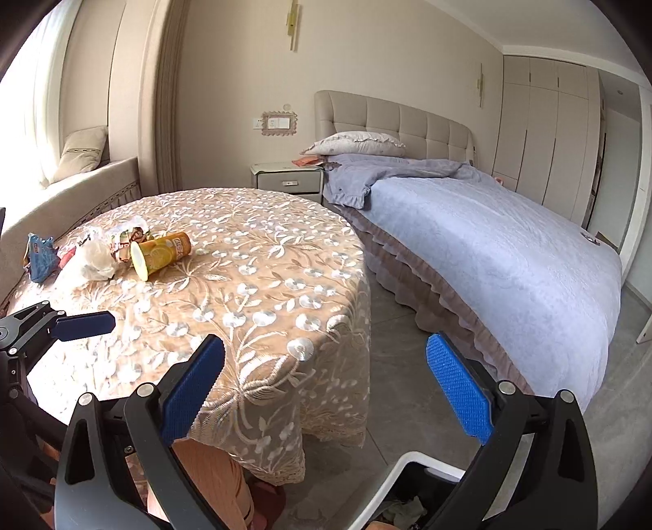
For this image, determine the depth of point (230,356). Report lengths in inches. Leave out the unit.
7.9
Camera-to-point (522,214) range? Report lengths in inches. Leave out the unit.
40.0
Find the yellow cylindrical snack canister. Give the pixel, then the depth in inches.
(161,254), 11.4 inches
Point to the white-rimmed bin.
(391,477)
